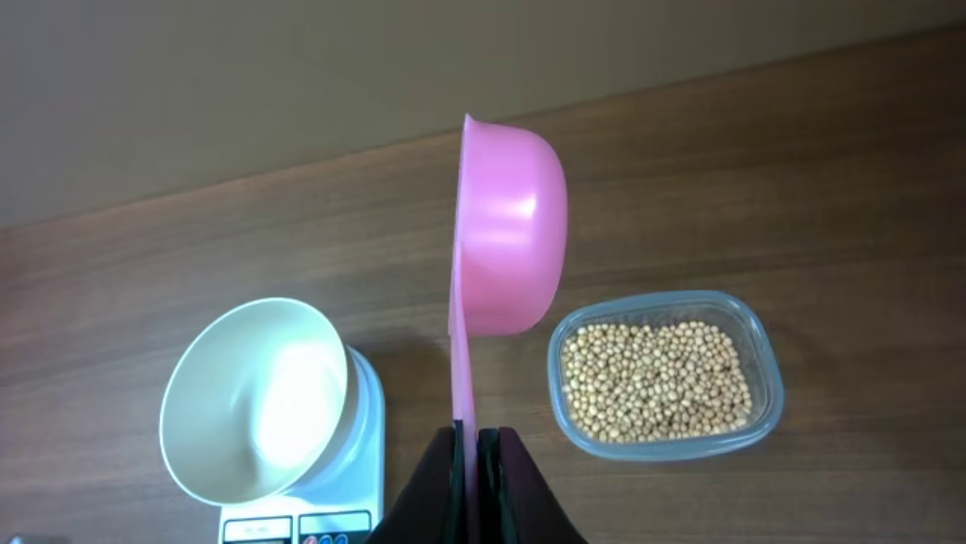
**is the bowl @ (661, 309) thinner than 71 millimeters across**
nope

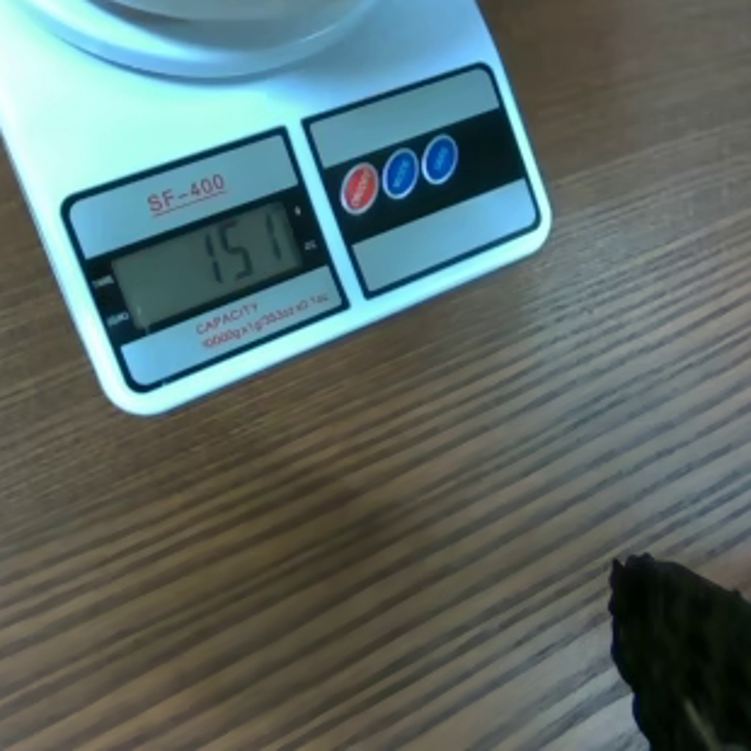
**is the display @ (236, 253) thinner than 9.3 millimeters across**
nope

